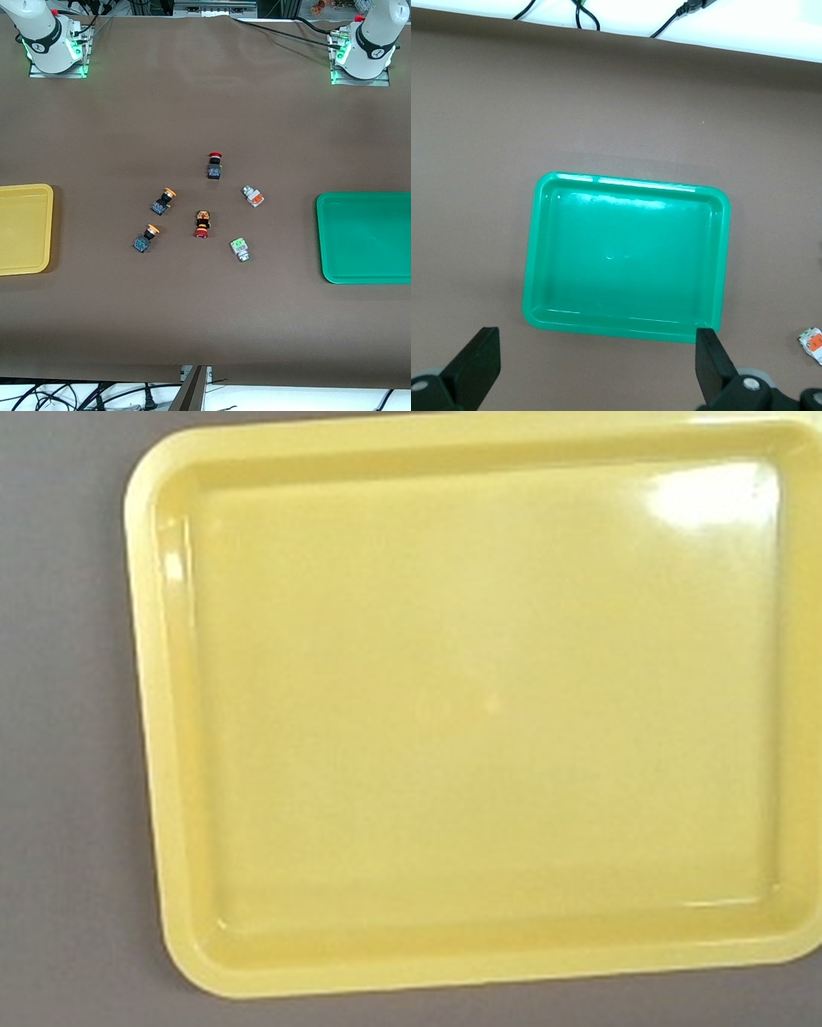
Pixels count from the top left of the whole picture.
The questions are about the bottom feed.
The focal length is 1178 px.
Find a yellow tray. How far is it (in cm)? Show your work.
Position in the image: (502, 685)
Endpoints: (487, 413), (523, 979)
Size in pixels = √((523 - 487)² + (979 - 413)²) = 567 px
Physical size ≈ 26.3 cm
Distance = focal length · physical size / size in pixels = 1178 · 26.3 / 567 = 54.6 cm
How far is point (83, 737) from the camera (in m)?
0.572
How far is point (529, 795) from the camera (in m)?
0.580
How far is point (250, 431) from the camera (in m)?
0.522
